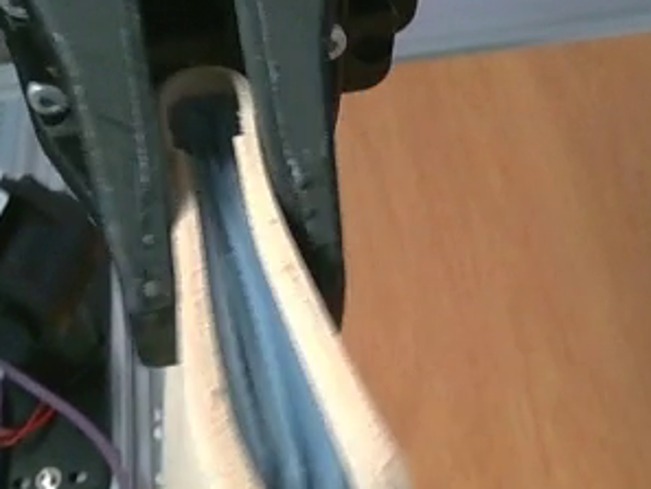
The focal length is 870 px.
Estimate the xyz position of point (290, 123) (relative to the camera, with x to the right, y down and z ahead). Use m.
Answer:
(-0.005, -0.015, 0.108)

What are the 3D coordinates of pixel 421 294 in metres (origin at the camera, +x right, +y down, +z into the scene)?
(0.064, 0.035, 0.589)

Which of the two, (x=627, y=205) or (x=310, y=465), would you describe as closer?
(x=310, y=465)

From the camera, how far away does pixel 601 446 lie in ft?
1.709

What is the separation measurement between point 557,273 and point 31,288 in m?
0.345

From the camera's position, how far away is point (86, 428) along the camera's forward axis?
51.7 cm

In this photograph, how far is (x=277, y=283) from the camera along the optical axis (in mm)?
95

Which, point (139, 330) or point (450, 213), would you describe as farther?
point (450, 213)

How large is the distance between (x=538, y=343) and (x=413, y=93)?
9.32 inches

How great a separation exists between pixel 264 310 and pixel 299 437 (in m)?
0.016

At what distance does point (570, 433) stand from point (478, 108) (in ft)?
0.895

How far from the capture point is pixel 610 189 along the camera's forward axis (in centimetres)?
63.4

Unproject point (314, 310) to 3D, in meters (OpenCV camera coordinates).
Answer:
(-0.001, 0.007, 0.091)

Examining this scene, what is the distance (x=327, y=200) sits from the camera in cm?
10.6

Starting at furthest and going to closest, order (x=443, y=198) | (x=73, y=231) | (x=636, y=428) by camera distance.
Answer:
1. (x=443, y=198)
2. (x=636, y=428)
3. (x=73, y=231)

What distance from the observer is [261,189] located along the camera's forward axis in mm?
105

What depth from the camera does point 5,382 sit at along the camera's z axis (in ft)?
1.772

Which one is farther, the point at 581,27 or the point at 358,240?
the point at 581,27

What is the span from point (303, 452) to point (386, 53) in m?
0.110

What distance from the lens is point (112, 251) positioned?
10.2 centimetres

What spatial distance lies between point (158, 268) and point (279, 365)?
0.78 inches

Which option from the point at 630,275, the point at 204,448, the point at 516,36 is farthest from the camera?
the point at 516,36

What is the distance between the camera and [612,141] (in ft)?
2.165
